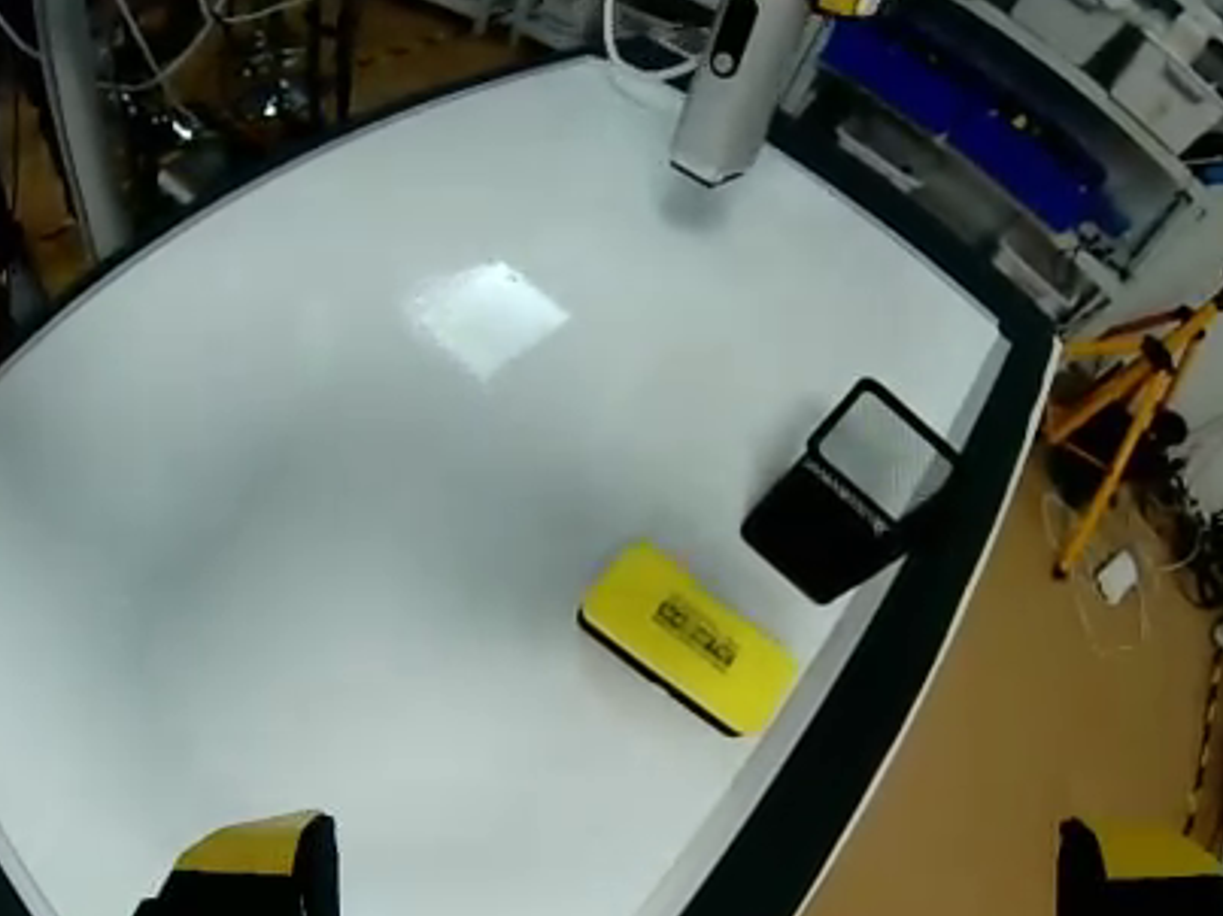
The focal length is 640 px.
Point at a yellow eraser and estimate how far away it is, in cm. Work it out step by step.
Pixel: (666, 626)
Edge pixels: (606, 577), (776, 705)
Size in pixels = sqrt((776 - 606)^2 + (705 - 577)^2) = 213 px
Real size ≈ 10.7 cm
Depth = focal length * real size / size in pixels = 640 * 10.7 / 213 = 32.2 cm
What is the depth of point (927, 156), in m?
1.673
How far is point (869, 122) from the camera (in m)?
1.674
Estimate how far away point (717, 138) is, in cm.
33.7
